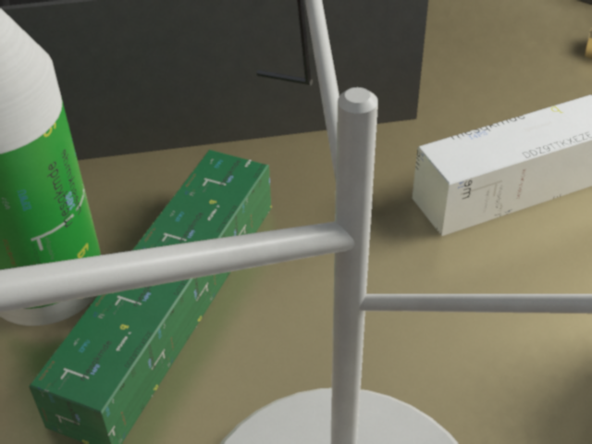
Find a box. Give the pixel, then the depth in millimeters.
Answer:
[149,319], 445 millimeters

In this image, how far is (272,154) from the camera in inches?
23.53

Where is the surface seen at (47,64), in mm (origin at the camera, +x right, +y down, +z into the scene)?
(-120, -76, 417)

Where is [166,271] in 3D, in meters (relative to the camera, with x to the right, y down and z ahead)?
(-0.033, 0.013, 0.220)

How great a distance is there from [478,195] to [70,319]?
0.253 m

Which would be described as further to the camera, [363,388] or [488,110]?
[488,110]

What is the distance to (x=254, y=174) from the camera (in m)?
0.525

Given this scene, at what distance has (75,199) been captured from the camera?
1.507 feet

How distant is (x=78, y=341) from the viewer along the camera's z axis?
0.436 m

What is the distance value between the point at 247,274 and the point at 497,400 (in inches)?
6.40

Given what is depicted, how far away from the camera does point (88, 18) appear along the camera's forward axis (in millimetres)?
524

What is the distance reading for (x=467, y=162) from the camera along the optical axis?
1.708ft

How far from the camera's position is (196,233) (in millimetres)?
489

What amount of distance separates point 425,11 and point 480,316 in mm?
204

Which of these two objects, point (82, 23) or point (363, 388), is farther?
point (82, 23)

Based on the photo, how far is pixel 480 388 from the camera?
0.458 metres

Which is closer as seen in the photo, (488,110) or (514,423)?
(514,423)

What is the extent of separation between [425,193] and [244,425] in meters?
0.196
